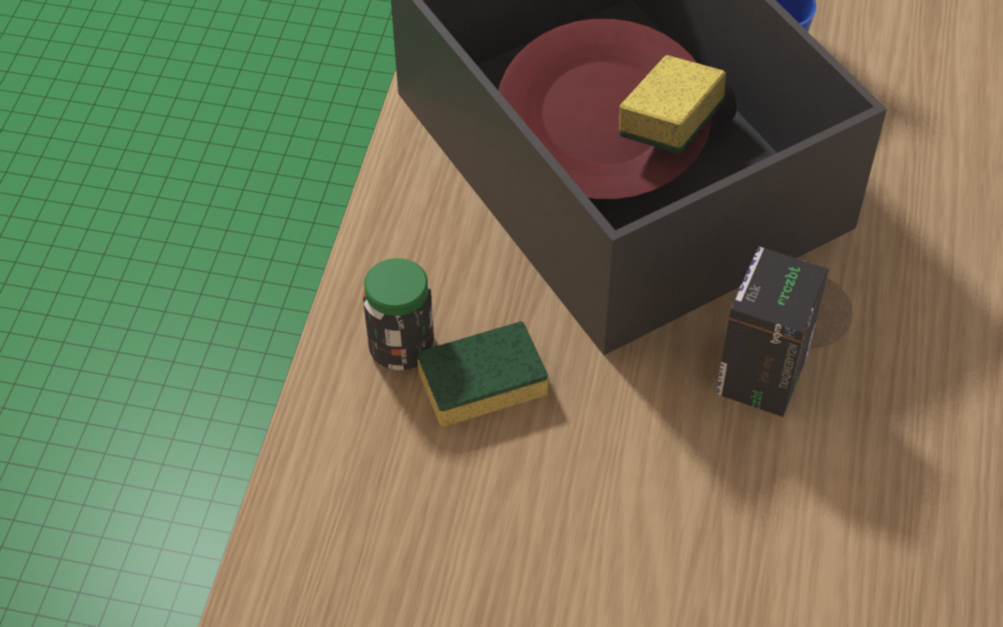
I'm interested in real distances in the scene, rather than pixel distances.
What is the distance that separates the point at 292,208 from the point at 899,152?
1325 mm

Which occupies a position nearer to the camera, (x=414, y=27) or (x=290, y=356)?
(x=414, y=27)

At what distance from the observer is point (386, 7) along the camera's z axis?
3.090 m

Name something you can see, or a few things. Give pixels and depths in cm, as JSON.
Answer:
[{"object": "box", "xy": [770, 331], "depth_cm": 142.8}, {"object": "plate", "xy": [587, 99], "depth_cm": 166.1}]

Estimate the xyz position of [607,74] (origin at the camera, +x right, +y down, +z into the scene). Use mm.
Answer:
(107, -241, 1674)

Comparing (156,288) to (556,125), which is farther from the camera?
(156,288)

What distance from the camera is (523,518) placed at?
145.5 cm

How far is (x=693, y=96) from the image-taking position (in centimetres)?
158.3

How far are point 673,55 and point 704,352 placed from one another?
318 millimetres

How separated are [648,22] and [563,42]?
17.9 centimetres

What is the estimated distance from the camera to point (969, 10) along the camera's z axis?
6.033ft

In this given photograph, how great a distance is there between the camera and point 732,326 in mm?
1445

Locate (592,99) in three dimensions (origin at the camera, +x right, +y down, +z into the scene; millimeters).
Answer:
(91, -214, 1661)

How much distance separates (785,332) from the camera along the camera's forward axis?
1421 mm

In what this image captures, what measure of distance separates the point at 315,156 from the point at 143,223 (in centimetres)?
31.6

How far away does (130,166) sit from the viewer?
2.854m

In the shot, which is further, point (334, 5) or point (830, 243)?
point (334, 5)

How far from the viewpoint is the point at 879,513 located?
1.456 meters
